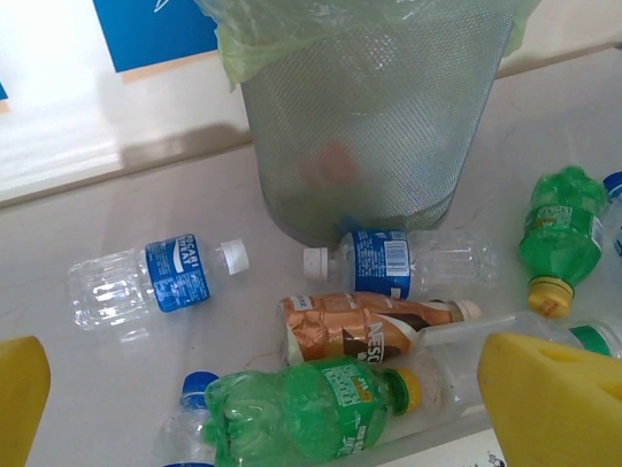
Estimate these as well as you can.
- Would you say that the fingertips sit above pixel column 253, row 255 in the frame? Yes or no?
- No
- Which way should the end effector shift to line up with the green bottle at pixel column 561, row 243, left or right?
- Right!
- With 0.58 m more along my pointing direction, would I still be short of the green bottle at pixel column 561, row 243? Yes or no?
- no
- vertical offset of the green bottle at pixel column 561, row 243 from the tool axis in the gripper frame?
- Down: 0.130 m
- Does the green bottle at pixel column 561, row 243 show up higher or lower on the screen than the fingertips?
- Higher
